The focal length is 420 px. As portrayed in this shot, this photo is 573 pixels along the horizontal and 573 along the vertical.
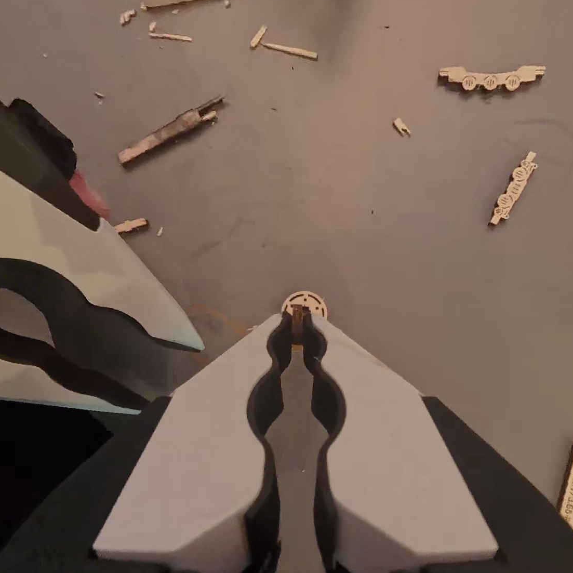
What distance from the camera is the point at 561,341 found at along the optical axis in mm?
171

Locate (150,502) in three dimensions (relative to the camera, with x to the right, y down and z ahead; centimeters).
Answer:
(-2.3, 3.7, 6.6)

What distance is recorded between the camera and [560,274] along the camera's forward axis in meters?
0.176

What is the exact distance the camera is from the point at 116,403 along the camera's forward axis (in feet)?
0.540

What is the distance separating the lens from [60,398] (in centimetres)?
15.4

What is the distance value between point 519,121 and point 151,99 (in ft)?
0.544

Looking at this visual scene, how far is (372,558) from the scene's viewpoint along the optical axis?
0.201 ft

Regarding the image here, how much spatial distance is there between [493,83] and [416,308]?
0.319 feet

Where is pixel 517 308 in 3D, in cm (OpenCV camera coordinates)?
(9.8, 1.1, 17.6)

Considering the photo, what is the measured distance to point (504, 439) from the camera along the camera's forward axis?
0.168m

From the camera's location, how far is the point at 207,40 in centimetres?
21.8

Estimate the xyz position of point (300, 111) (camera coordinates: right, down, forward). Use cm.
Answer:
(0.7, -7.5, 20.6)

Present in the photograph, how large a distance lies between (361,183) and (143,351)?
12.8cm

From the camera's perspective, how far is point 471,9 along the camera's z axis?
20.0cm

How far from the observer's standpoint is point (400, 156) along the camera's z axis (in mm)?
195
